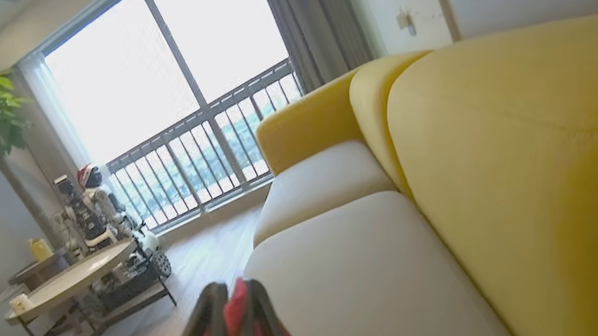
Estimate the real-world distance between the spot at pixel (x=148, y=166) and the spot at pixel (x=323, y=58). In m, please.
Around 1.86 m.
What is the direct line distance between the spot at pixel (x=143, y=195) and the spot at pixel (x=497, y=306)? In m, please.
Around 3.88 m.
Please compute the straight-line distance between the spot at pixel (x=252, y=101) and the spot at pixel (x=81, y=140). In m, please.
Around 1.64 m.
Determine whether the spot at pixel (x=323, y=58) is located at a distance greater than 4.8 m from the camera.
No.
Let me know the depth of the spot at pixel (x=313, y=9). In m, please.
Around 3.50 m.
